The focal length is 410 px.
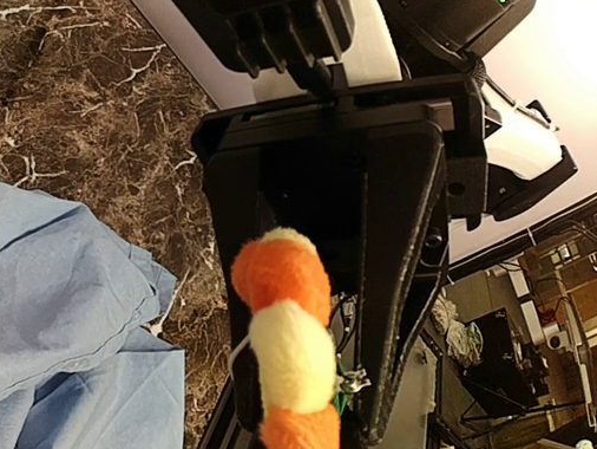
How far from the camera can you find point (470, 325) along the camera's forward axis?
3.756m

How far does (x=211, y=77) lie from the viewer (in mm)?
722

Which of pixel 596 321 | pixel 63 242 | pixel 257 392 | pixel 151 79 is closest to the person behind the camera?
pixel 257 392

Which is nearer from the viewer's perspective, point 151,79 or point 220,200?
point 220,200

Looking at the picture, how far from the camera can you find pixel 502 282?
4.483m

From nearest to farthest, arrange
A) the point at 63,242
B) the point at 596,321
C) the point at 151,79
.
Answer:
the point at 63,242 → the point at 151,79 → the point at 596,321

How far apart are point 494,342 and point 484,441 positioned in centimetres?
102.5

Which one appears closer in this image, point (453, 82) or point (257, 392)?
point (257, 392)

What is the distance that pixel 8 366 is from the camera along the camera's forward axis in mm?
182

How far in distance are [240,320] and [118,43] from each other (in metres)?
0.619

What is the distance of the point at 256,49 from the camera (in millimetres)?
96

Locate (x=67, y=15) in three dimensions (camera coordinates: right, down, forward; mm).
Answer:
(-351, -312, 488)

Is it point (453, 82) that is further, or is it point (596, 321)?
point (596, 321)

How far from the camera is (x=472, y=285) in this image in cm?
453.9

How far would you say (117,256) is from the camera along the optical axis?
31.4 cm

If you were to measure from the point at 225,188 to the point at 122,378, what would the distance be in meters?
0.324

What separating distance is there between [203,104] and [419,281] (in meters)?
0.634

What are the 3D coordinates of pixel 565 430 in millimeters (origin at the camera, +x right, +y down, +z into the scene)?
(1986, 1555, 2298)

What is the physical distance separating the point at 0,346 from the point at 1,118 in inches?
11.62

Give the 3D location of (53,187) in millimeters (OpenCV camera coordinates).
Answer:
(-270, -38, 390)

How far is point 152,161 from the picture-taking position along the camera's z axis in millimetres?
529

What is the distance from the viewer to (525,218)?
29.82 inches

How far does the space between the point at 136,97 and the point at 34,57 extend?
0.169m
